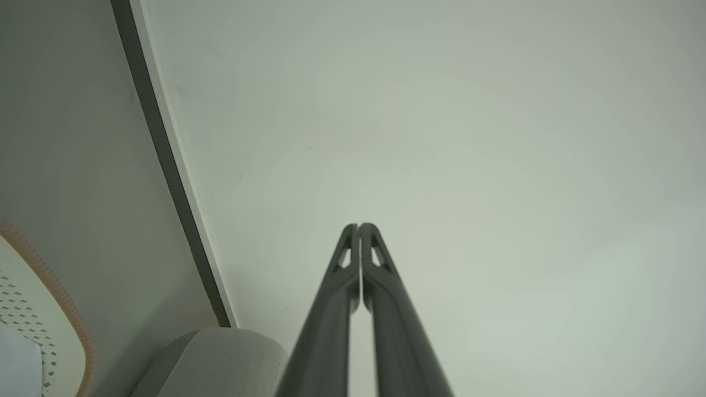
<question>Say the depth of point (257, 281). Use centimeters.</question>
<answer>Maybe 84.6 cm.</answer>
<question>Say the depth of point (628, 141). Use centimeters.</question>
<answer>Maybe 59.4 cm.</answer>
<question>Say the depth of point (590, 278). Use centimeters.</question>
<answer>Maybe 78.8 cm.</answer>
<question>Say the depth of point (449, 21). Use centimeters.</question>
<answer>Maybe 50.3 cm.</answer>
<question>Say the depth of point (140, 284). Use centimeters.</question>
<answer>Maybe 60.8 cm.</answer>
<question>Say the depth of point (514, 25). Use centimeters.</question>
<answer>Maybe 50.1 cm.</answer>
